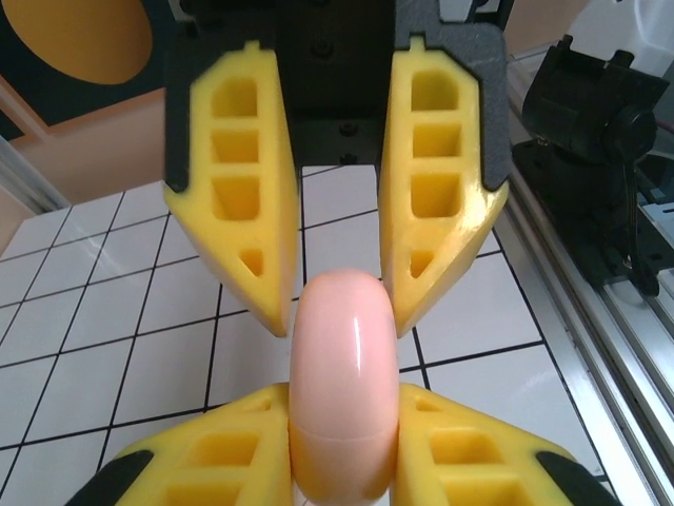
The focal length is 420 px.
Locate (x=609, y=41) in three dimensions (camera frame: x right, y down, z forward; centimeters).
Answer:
(19.1, -14.9, 28.8)

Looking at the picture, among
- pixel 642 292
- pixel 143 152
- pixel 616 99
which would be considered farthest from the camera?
pixel 143 152

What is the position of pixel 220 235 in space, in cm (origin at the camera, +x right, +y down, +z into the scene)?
(-2.5, -0.4, 9.0)

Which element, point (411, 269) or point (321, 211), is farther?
point (321, 211)

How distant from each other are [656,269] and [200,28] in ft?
1.263

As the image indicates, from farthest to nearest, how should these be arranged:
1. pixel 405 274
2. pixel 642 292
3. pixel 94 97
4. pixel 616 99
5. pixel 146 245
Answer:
pixel 94 97
pixel 146 245
pixel 642 292
pixel 616 99
pixel 405 274

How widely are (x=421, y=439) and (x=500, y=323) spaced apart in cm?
31.4

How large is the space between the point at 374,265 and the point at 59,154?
58.9 centimetres

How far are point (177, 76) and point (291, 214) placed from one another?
42 mm

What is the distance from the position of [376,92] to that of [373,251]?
12.49 inches

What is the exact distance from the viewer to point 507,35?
59.7 cm

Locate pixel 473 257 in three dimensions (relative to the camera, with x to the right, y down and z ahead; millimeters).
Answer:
(33, 1, 100)

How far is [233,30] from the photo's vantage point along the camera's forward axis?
0.326 feet

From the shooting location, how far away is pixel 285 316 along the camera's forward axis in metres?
0.093

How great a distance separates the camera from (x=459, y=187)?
9.2 centimetres

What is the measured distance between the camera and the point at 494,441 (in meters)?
0.066

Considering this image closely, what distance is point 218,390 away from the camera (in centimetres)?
38.8

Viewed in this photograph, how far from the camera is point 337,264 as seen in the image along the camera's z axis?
1.463ft

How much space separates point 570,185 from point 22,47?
0.706 m

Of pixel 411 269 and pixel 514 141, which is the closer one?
pixel 411 269

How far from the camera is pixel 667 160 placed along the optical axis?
0.409 m

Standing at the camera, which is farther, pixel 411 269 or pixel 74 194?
pixel 74 194

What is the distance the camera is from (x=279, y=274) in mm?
89
